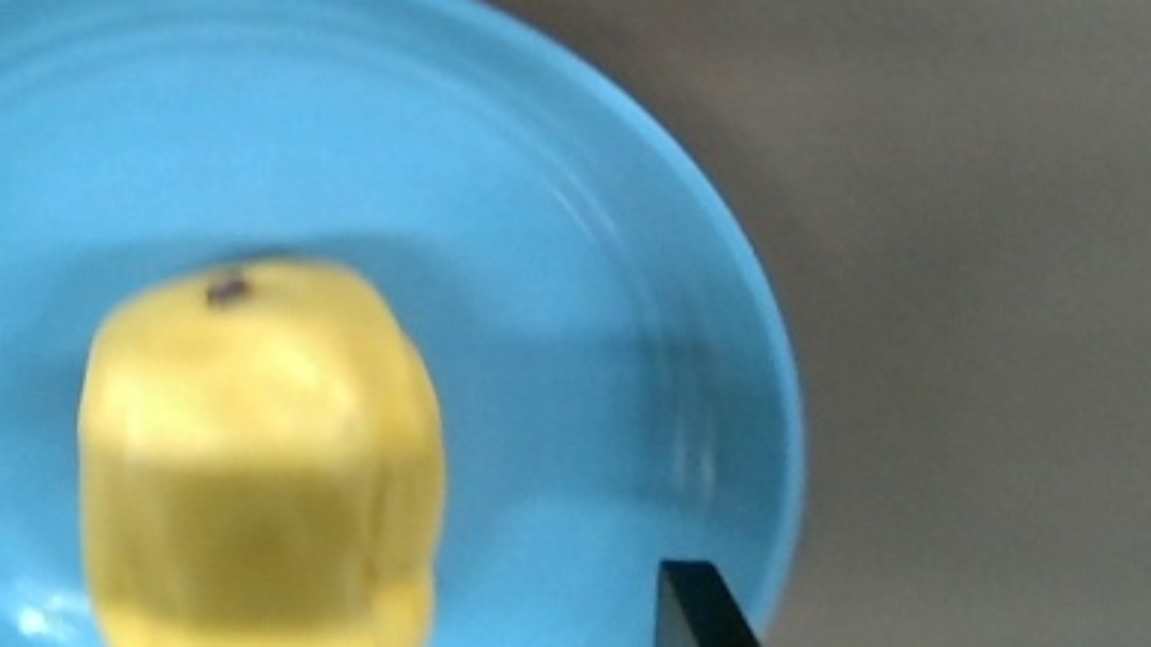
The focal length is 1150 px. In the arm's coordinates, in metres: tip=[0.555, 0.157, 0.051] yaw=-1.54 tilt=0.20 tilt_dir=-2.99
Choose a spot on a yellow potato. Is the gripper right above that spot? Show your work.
Yellow potato: pixel (262, 434)
Where the gripper would land: (330, 541)
Error right in the picture ≈ -0.009 m
Error up in the picture ≈ 0.018 m
Picture right, in the arm's axes = (cos(yaw), sin(yaw)) = (cos(-1.54), sin(-1.54)) = (0.031, -1.000)
Picture up, in the arm's axes = (-sin(yaw), cos(yaw)) = (1.000, 0.031)
Move = error right · picture right + error up · picture up = -0.009 · (0.031, -1.000) + 0.018 · (1.000, 0.031) = (0.018, 0.010) m
Goal = tip + move = (0.555, 0.157) + (0.018, 0.010) = (0.573, 0.167) m
Distance to move = √(0.018² + 0.010²) = 0.021 m
Lined up (within 0.02 m)? 0.021 ≥ 0.02, so no
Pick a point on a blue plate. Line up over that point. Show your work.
Blue plate: pixel (72, 132)
Where the gripper would land: (330, 541)
Error right in the picture ≈ -0.042 m
Error up in the picture ≈ 0.053 m
Picture right, in the arm's axes = (cos(yaw), sin(yaw)) = (cos(-1.54), sin(-1.54)) = (0.031, -1.000)
Picture up, in the arm's axes = (-sin(yaw), cos(yaw)) = (1.000, 0.031)
Move = error right · picture right + error up · picture up = -0.042 · (0.031, -1.000) + 0.053 · (1.000, 0.031) = (0.052, 0.044) m
Goal = tip + move = (0.555, 0.157) + (0.052, 0.044) = (0.607, 0.201) m
Distance to move = √(0.052² + 0.044²) = 0.068 m
Lined up before the move (within 0.02 m)? 0.068 ≥ 0.02, so no
